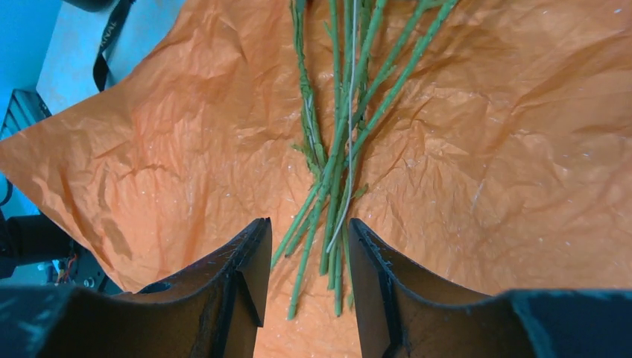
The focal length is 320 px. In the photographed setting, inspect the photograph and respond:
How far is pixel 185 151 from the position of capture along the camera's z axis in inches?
12.60

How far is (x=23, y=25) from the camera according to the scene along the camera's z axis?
49.6 cm

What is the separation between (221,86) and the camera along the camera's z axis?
30.2cm

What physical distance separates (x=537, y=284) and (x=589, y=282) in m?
0.023

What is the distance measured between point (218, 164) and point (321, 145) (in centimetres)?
11.2

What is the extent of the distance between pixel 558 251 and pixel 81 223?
436 millimetres

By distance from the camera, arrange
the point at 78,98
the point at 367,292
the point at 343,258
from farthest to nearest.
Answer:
the point at 78,98
the point at 343,258
the point at 367,292

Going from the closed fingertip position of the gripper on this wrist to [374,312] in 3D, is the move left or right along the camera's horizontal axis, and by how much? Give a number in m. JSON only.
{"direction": "right", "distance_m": 0.019}

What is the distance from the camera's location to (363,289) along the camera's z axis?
0.337ft

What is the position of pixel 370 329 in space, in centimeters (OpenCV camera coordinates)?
(1.5, 4.2, 9.1)

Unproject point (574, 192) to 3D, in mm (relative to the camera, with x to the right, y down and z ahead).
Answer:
(129, 5, 159)

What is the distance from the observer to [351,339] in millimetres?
243

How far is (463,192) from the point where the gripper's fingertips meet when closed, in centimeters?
10.3

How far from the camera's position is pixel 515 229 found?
17.8 centimetres

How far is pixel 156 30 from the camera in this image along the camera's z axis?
14.13 inches

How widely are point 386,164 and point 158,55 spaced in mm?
280

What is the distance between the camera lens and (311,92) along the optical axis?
0.804 feet

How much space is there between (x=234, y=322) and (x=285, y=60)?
23.1 cm

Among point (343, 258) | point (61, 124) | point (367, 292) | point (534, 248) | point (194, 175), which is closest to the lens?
point (367, 292)

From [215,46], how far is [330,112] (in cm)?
14.6

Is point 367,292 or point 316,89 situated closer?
point 367,292

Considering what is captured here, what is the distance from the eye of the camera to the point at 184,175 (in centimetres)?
32.3

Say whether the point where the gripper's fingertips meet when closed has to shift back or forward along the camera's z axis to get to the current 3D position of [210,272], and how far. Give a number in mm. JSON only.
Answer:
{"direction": "back", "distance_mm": 65}

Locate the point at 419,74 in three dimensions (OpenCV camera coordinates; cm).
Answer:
(6.7, -7.0, 20.9)

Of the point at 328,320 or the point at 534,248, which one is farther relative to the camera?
the point at 328,320

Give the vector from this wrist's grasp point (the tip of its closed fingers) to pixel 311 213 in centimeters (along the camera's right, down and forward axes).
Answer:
(0.0, 0.5, 10.1)

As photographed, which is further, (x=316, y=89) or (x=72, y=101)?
(x=72, y=101)
